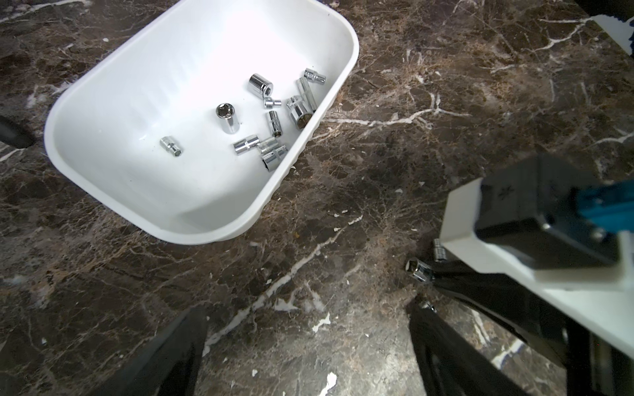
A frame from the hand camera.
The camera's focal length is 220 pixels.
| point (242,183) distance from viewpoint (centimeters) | 21.7 |
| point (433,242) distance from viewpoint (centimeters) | 22.2 |
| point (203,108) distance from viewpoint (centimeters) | 23.9 |
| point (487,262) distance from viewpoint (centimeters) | 9.7 |
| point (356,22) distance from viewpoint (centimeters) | 32.0 |
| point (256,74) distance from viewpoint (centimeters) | 24.4 |
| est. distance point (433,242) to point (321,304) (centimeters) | 12.4 |
